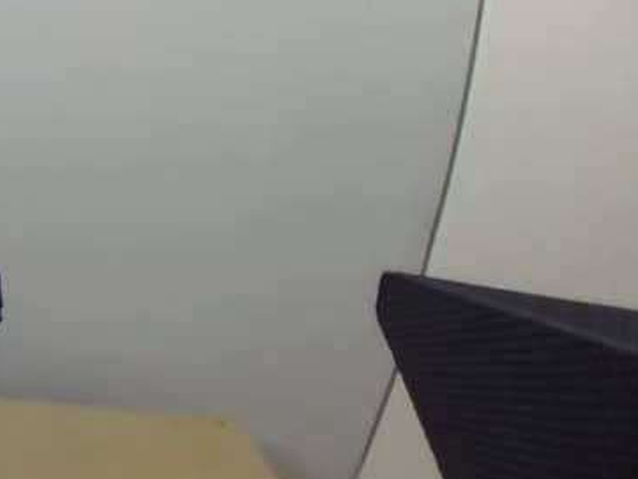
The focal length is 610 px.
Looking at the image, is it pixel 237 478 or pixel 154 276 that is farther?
pixel 154 276

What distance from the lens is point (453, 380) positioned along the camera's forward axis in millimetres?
88

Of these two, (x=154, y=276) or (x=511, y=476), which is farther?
(x=154, y=276)

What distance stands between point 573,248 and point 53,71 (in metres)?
0.906

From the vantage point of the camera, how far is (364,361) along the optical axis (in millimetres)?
851

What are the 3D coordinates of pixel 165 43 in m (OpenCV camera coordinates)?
(-0.156, -0.201, 0.586)

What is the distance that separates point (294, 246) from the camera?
73.6 centimetres

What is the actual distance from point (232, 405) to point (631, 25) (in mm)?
958

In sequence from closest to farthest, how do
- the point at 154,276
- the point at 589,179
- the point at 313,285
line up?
the point at 154,276, the point at 313,285, the point at 589,179

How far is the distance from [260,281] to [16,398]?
1.039 ft

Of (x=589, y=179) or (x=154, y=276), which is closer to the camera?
(x=154, y=276)

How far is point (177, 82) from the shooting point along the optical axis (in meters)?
0.605

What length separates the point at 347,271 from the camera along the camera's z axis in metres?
0.788

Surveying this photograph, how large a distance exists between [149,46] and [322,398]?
20.53 inches

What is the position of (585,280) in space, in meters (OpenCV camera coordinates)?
(0.518, 0.095, 1.097)

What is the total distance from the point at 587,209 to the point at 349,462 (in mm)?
598

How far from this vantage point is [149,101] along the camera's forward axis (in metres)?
0.596

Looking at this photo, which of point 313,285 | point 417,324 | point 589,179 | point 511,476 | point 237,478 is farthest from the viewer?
point 589,179

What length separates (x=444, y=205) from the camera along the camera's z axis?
0.845 meters

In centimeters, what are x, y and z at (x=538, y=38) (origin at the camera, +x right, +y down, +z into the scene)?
(35.1, -29.2, 86.4)

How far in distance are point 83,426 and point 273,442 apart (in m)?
0.322

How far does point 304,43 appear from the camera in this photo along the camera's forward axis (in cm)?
66.8

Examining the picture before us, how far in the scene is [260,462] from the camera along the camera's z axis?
0.590 meters
